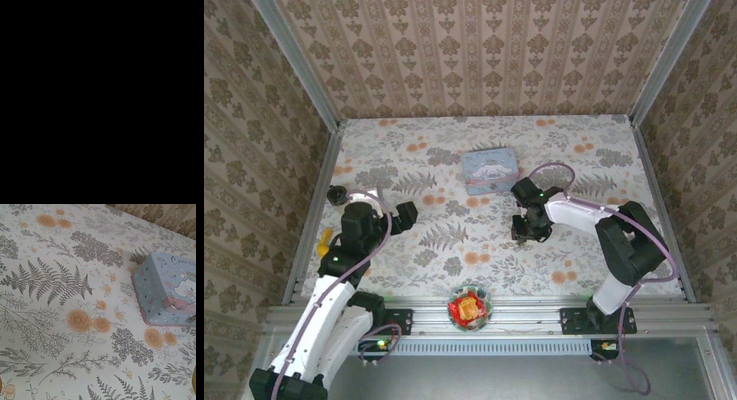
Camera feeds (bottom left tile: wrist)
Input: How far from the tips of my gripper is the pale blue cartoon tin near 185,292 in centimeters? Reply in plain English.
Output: The Euclidean distance from the gripper fingertips to the pale blue cartoon tin near 185,292 is 30.6cm.
